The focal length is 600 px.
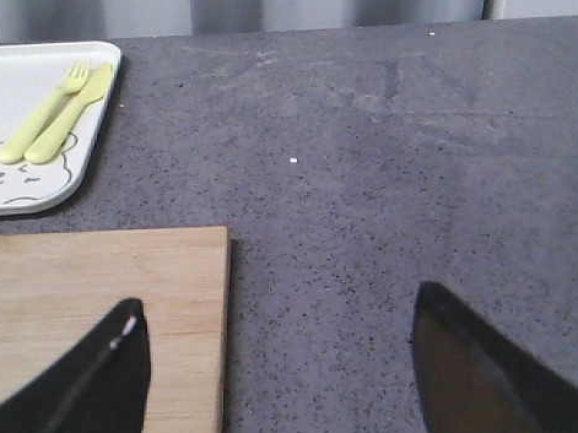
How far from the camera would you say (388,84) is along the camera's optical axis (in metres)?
0.565

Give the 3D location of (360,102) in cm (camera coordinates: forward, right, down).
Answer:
(54.1, 6.4, -10.3)

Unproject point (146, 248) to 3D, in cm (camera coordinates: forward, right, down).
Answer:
(37.6, -8.9, 2.0)

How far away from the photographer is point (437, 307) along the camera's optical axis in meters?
0.104

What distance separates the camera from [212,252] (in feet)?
1.225

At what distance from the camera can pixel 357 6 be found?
2.198ft

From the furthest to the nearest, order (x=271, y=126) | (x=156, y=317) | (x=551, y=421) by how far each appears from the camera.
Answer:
1. (x=271, y=126)
2. (x=156, y=317)
3. (x=551, y=421)

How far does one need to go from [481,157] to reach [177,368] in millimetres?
288

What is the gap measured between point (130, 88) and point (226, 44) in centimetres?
12.8

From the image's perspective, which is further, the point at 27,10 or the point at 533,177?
the point at 27,10

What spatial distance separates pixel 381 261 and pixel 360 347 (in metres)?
0.068

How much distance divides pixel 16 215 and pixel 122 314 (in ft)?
1.197

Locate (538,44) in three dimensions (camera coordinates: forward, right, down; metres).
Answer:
(0.617, 0.254, -0.176)

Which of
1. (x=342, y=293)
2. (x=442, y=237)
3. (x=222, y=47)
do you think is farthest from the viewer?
(x=222, y=47)

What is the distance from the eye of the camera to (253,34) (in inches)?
25.93

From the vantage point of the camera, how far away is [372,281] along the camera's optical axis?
1.235ft

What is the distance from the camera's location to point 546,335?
1.128 feet

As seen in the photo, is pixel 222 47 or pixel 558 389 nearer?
pixel 558 389

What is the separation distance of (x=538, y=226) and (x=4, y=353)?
0.333m

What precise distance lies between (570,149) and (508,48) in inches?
7.13

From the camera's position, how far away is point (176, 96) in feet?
1.826

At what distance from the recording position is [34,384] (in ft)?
0.278

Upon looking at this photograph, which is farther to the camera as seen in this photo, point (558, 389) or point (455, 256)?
point (455, 256)
